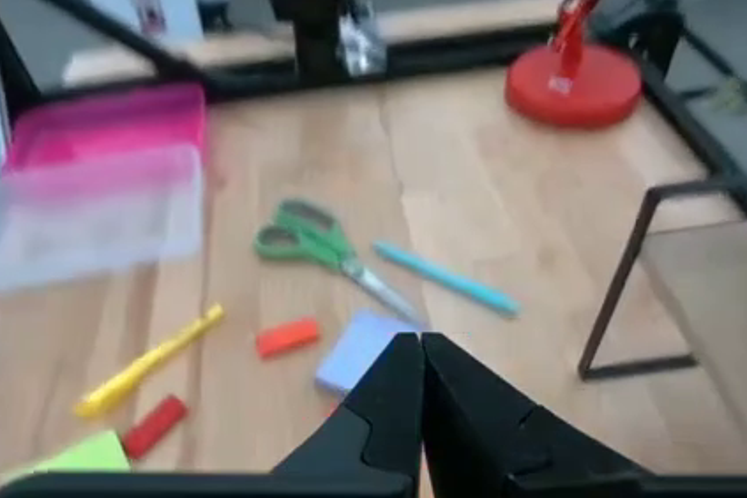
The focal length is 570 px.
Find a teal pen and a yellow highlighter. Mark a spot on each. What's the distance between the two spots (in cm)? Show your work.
Teal pen: pixel (396, 255), depth ≈ 50.8 cm
Yellow highlighter: pixel (117, 387), depth ≈ 43.4 cm
Gap in the image plane ≈ 24.0 cm
Depth gap = 50.8 - 43.4 = 7.4 cm
Distance = sqrt(gap in the image plane^2 + depth gap^2) = sqrt(24.0^2 + 7.4^2) = 25.1 cm
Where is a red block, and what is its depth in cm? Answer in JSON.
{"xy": [168, 414], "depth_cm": 41.8}
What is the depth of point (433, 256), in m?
0.509
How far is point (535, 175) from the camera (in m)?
0.569
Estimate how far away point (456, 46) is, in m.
0.721
